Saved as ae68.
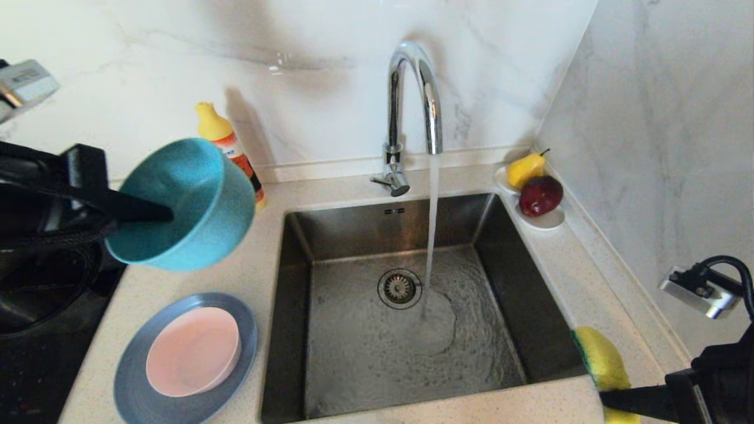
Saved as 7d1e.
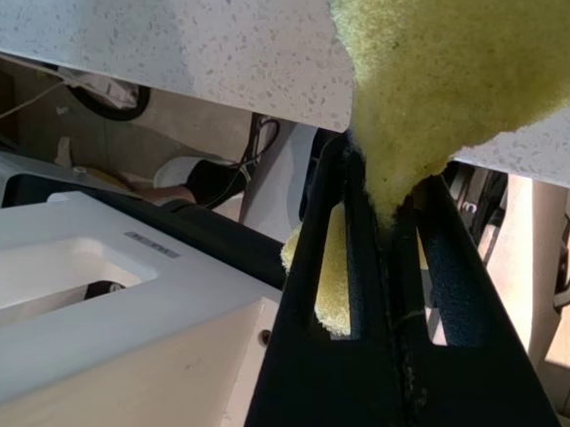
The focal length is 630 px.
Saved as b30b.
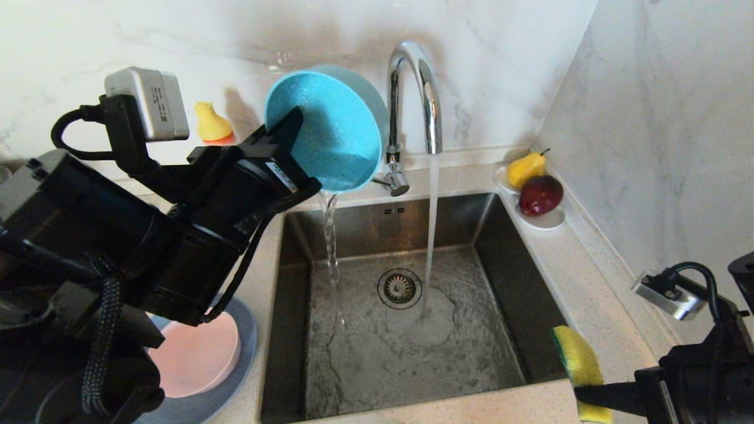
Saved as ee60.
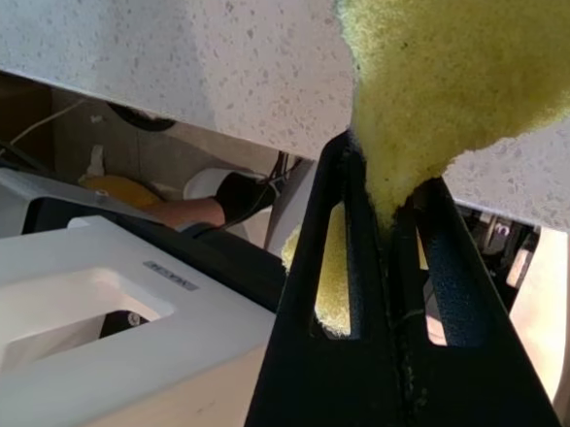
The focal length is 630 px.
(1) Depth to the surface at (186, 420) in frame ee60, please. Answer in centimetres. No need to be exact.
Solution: 31 cm
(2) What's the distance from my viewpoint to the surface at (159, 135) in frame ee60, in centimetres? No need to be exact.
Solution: 151 cm
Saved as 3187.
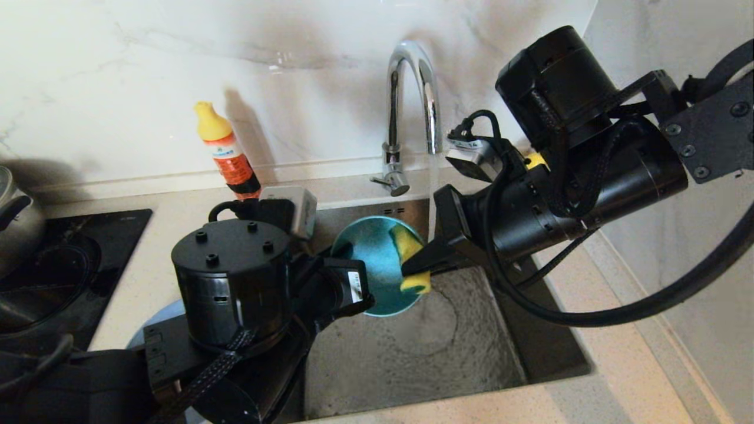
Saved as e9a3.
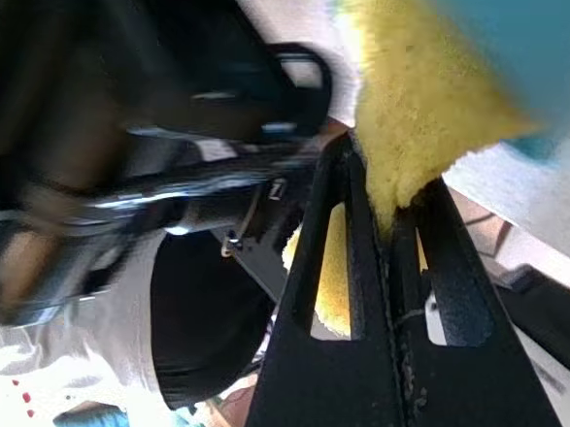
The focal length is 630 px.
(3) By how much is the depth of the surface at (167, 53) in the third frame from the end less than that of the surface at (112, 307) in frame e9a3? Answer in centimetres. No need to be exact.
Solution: 72 cm
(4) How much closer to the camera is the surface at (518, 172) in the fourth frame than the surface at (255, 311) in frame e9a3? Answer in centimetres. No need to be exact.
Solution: 96 cm
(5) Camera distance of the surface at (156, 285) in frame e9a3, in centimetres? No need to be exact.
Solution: 107 cm
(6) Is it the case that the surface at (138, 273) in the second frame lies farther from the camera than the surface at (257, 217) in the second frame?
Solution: no
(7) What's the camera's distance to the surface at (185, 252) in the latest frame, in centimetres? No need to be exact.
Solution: 112 cm
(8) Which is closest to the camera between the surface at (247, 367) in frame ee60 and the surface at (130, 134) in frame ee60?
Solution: the surface at (247, 367) in frame ee60
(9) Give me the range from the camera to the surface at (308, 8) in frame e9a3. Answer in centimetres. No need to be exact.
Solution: 44 cm
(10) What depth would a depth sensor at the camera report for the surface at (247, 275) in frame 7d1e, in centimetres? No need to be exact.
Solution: 40 cm
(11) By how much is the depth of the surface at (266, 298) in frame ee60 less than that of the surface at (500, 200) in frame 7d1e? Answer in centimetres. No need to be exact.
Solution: 55 cm
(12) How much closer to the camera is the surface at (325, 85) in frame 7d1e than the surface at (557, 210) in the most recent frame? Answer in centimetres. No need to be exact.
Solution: 6 cm
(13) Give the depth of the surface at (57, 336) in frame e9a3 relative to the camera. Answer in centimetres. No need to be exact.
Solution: 108 cm
